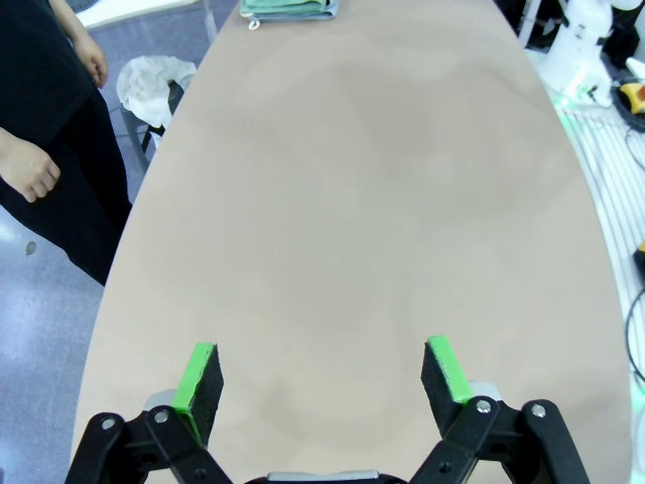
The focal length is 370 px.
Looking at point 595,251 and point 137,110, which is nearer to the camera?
point 595,251

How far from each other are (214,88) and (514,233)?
0.47 m

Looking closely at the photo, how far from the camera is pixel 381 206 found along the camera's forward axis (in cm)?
40.0

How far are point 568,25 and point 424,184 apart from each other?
0.62m

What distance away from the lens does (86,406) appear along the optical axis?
11.93 inches

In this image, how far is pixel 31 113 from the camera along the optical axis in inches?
18.43

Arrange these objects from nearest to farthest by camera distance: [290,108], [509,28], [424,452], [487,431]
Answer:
1. [487,431]
2. [424,452]
3. [290,108]
4. [509,28]

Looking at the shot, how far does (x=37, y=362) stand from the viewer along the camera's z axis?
3.915 ft

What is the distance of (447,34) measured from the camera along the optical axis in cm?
57.6

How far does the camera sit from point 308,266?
1.211ft

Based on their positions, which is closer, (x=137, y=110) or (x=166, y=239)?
(x=166, y=239)

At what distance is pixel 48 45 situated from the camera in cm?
44.3

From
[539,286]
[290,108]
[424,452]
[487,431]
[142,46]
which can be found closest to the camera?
[487,431]

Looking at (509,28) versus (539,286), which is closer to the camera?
(539,286)

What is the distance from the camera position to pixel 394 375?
316mm

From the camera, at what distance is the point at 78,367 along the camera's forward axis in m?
1.19

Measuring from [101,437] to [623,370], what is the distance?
459 mm

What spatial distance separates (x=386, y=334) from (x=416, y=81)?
38.6cm

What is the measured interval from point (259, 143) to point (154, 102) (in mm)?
1017

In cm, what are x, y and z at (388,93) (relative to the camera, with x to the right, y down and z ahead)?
(9.8, -22.6, 49.1)

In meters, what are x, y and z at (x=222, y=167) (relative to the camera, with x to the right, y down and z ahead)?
(-0.123, -0.101, 0.436)

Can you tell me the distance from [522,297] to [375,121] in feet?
0.94

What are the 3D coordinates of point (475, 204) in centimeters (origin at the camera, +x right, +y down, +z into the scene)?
(17.9, -5.3, 39.7)
